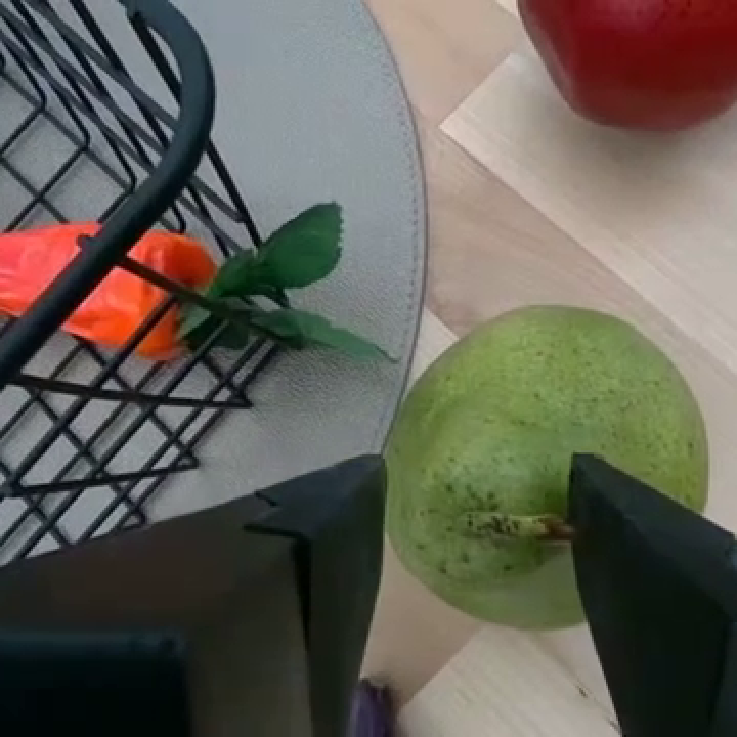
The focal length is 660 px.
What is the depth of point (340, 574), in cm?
7.2
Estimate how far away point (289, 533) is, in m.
0.068
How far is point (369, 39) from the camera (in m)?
0.231
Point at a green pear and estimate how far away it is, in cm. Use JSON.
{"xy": [547, 461], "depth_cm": 11.8}
